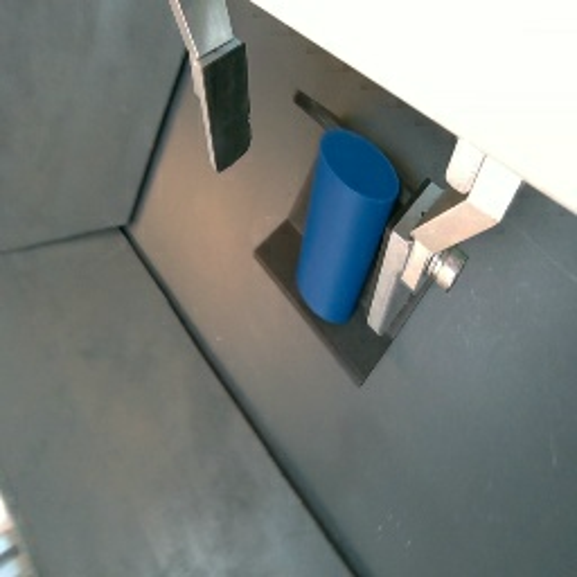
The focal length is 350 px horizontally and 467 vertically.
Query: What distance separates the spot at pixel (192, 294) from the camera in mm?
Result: Approx. 387 mm
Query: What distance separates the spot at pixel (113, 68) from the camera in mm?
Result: Approx. 348 mm
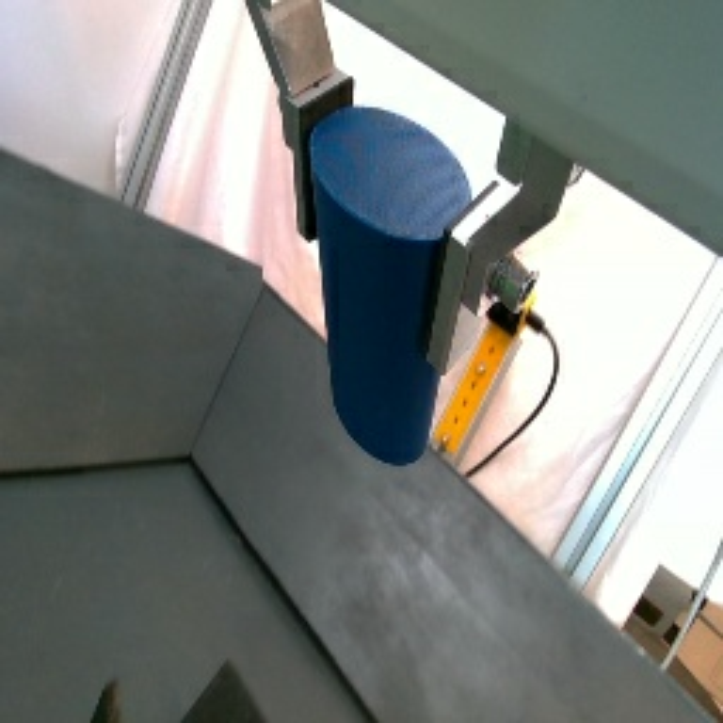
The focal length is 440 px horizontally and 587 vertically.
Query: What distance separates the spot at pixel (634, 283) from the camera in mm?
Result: Approx. 518 mm
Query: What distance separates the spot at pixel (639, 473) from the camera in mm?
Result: Approx. 475 mm
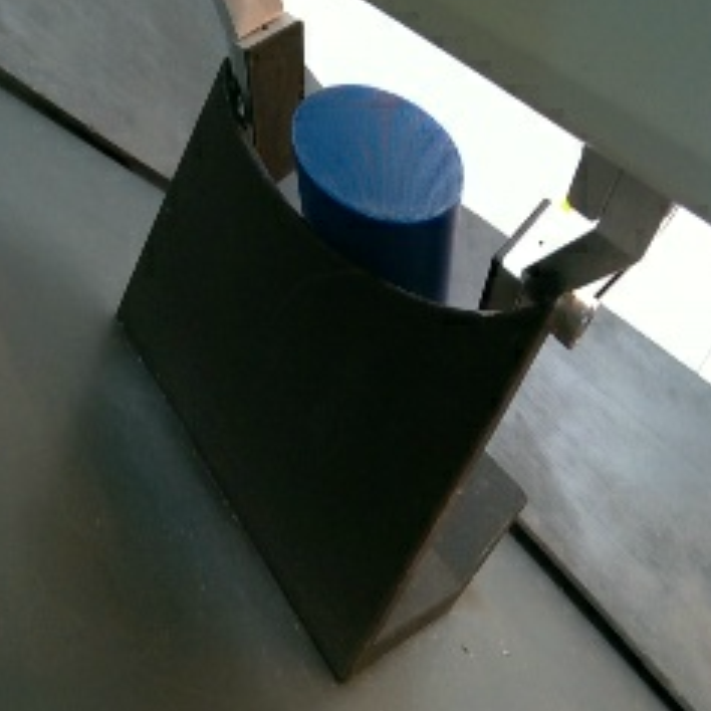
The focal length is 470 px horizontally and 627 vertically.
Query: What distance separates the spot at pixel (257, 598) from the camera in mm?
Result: Approx. 104 mm
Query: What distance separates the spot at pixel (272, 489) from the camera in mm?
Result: Approx. 118 mm
